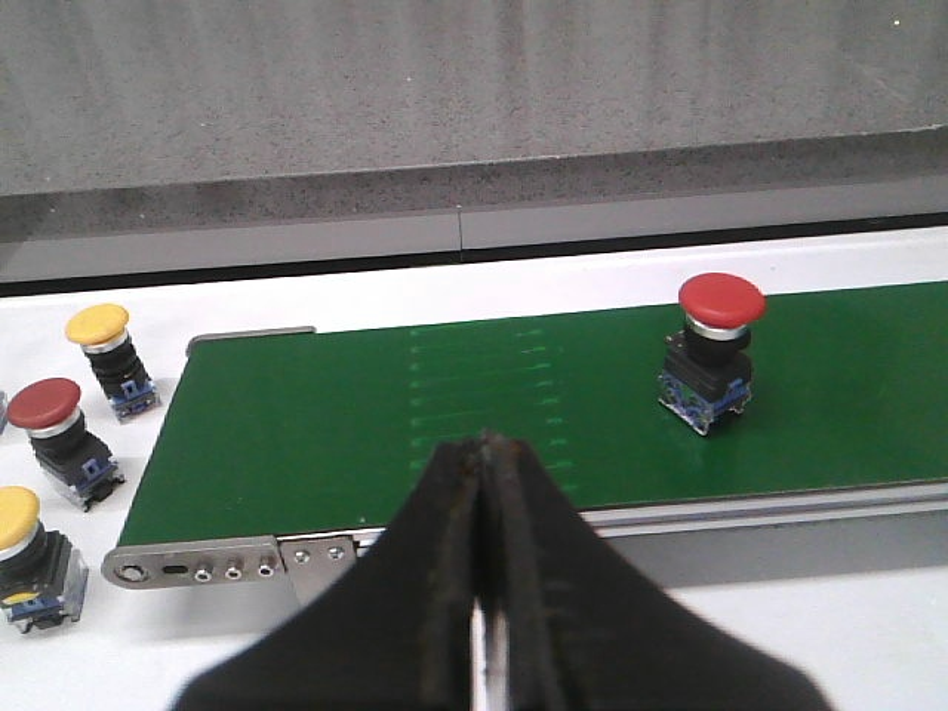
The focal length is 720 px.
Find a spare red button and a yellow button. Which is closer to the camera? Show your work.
Spare red button: at (57, 437), depth ≈ 40.9 cm
Yellow button: at (107, 356), depth ≈ 46.7 cm
Comparison: 40.9 < 46.7
Answer: spare red button
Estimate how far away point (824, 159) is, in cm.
57.7
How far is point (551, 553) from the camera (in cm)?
8.0
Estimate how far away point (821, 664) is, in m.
0.34
